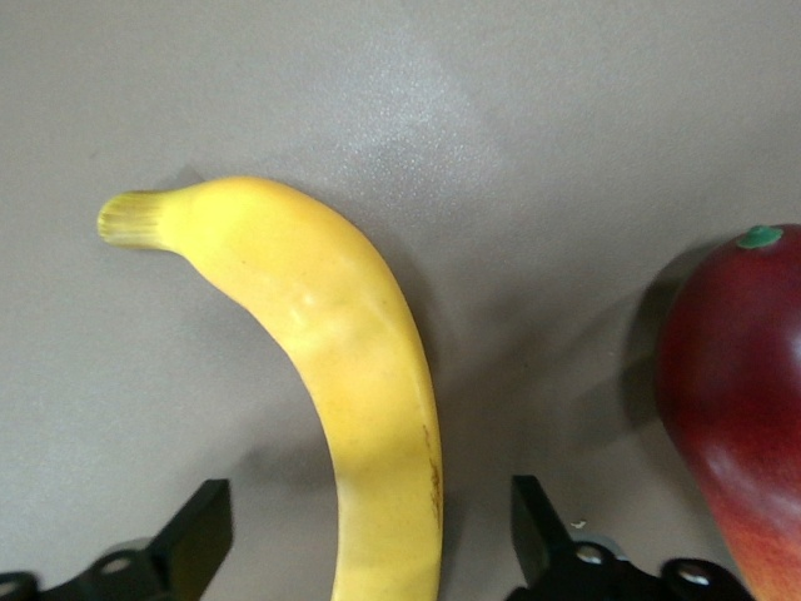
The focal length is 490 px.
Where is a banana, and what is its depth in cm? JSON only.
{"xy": [362, 413], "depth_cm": 13.1}
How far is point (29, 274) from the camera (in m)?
0.16
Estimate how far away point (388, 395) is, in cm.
13.1
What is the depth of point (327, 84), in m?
0.15
